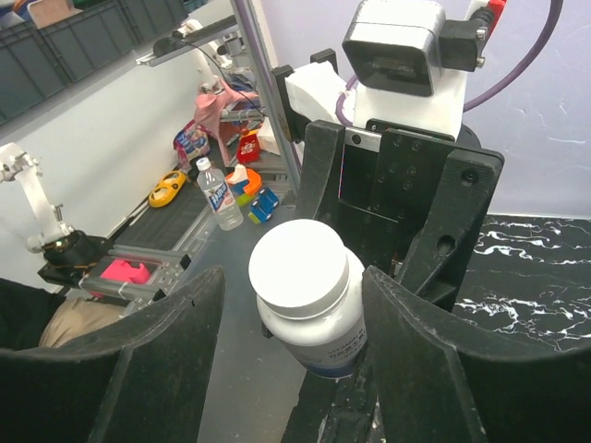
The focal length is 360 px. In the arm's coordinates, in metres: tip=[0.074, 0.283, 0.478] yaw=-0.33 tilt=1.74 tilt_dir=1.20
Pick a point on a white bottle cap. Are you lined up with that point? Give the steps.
White bottle cap: at (298, 267)
Spot straight below the gripper: (292, 273)
Offset right in the picture: about 0.004 m
Offset up in the picture: about -0.006 m
Picture right, in the arm's axes = (cos(yaw), sin(yaw)) = (cos(-0.33), sin(-0.33)) = (0.946, -0.324)
Picture up, in the arm's axes = (-sin(yaw), cos(yaw)) = (0.324, 0.946)
Move = offset right * picture right + offset up * picture up = 0.004 * (0.946, -0.324) + (-0.006) * (0.324, 0.946) = (0.002, -0.007) m
New position = tip + move = (0.074, 0.283) + (0.002, -0.007) = (0.076, 0.276) m
Distance to move = sqrt(0.002^2 + (-0.007)^2) = 0.007 m
Lined up (within 0.02 m)? 0.007 < 0.02, so yes
